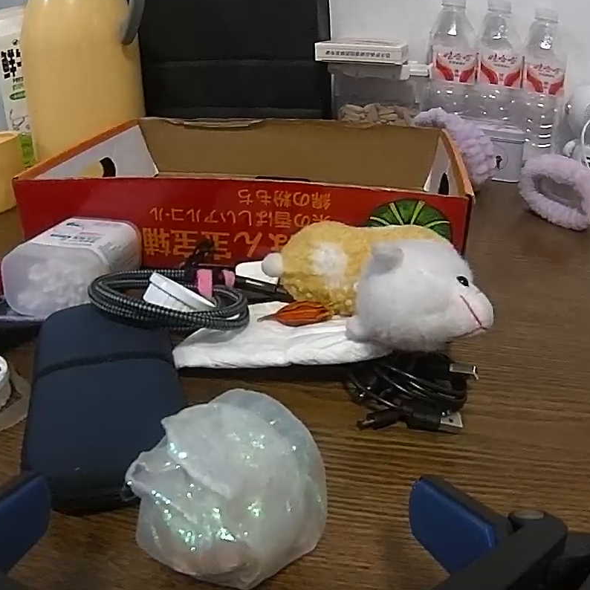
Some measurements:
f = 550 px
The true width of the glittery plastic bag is 6.4 cm.
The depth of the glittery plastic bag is 15.7 cm.
